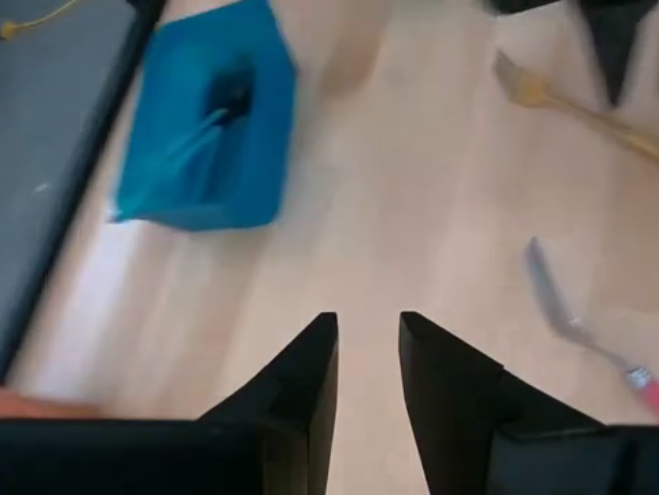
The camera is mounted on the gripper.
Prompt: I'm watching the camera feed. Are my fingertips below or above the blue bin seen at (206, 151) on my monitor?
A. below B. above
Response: A

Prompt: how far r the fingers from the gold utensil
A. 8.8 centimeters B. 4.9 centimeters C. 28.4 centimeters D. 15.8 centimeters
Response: C

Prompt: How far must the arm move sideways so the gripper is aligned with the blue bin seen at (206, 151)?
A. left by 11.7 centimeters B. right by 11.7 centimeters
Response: A

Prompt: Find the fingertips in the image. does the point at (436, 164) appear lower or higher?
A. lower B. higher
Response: B

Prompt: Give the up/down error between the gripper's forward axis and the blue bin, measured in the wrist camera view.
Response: up by 0.4 centimeters

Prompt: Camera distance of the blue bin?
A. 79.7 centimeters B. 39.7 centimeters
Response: B

